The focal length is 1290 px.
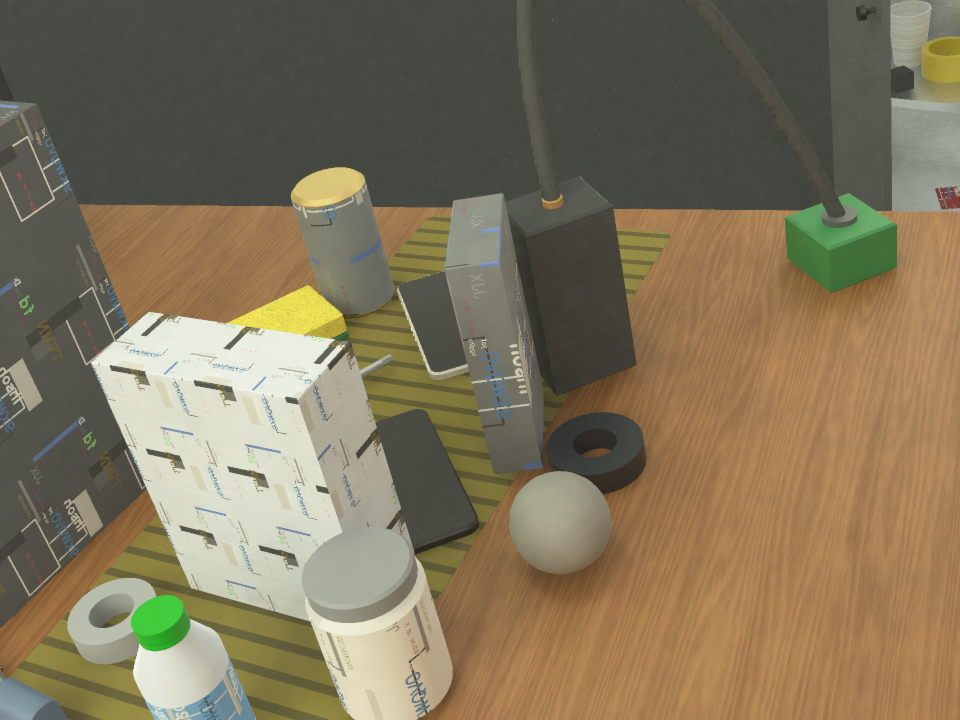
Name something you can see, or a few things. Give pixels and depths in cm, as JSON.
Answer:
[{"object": "can", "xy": [343, 241], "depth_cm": 111.1}]

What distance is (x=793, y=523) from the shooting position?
0.846 metres

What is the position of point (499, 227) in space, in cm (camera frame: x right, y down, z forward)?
(1.3, -9.0, 87.5)

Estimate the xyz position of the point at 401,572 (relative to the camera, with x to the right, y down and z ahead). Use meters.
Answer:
(-0.044, 0.120, 0.724)

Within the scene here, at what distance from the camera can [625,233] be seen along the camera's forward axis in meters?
1.190

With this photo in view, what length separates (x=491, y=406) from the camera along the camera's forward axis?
907 mm

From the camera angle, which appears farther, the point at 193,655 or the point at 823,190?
the point at 823,190

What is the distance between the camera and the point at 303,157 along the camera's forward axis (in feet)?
10.873

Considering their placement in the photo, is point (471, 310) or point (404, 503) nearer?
point (471, 310)

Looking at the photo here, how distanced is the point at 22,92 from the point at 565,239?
363.6 cm

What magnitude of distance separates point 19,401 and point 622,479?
1.389 ft

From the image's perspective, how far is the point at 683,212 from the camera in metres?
1.202

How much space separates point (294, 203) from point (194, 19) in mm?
3562

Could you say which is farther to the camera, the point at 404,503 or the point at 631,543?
the point at 404,503

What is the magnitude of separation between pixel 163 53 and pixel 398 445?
3.514 metres

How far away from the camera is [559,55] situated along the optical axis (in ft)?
11.618

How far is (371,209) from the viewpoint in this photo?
1.125m

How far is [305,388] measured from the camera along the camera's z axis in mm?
725
